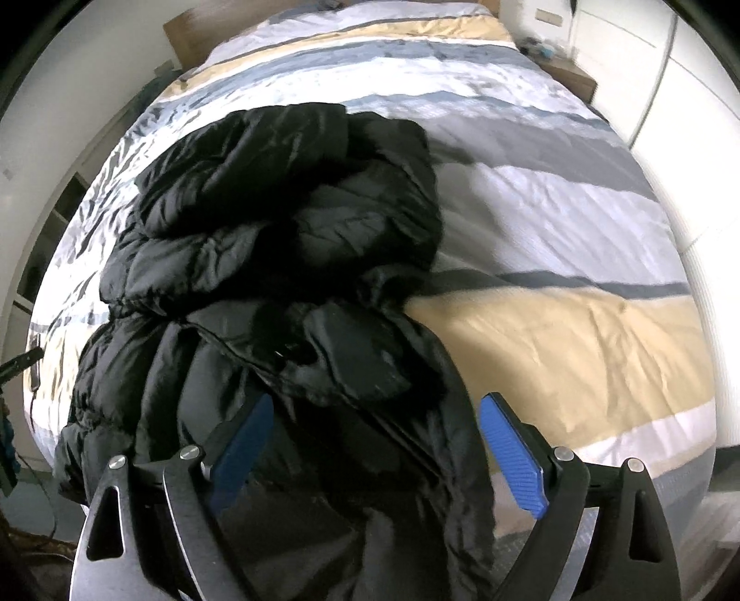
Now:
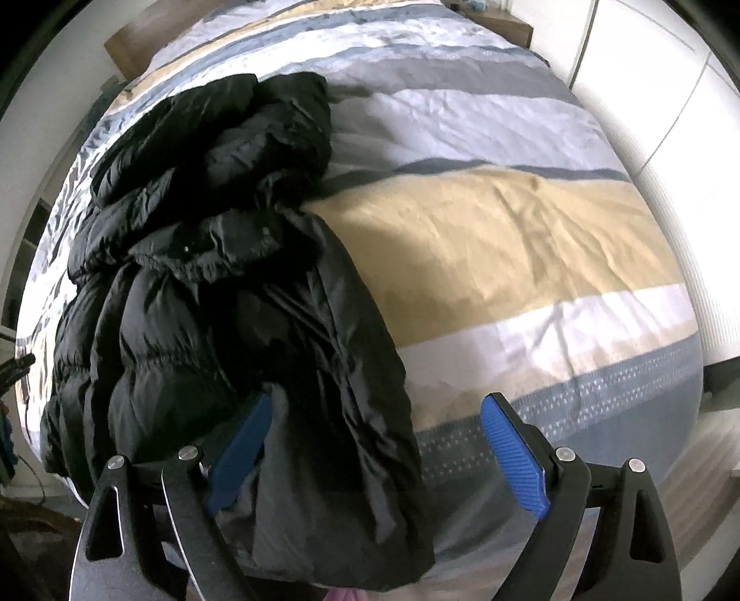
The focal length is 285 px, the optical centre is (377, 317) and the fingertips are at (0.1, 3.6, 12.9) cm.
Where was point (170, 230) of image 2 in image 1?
[249, 310]
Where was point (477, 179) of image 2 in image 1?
[576, 299]
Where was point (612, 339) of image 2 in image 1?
[652, 460]
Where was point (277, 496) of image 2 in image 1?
out of view
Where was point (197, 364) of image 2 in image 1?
[294, 486]
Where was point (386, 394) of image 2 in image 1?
[486, 529]
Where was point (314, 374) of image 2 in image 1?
[414, 498]
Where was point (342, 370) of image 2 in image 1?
[454, 511]
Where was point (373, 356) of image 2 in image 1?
[484, 504]
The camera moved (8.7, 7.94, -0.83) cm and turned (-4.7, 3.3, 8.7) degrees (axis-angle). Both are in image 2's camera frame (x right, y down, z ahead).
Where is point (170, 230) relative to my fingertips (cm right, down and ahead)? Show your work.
In image 1: (249, 310)
Lens distortion: too large to triangulate
Depth by eye ≈ 21.7 cm
Right of the camera ≈ -20.6 cm
Down from the camera ≈ -8.5 cm
Offset = (right, down, depth) - fingertips = (-20.6, -8.5, 21.7) - (0.1, 3.6, 12.9) = (-20.7, -12.1, 8.8) cm
Between the fingers? no
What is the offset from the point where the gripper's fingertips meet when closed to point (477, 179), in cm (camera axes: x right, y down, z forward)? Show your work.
In image 1: (576, 299)
Lens distortion: too large to triangulate
Depth by eye ≈ 27.3 cm
Right of the camera ≈ 11.0 cm
Down from the camera ≈ -15.1 cm
Offset = (right, down, depth) - fingertips = (11.0, -15.1, 27.3) - (0.1, 3.6, 12.9) = (10.9, -18.7, 14.4) cm
Between the fingers? no
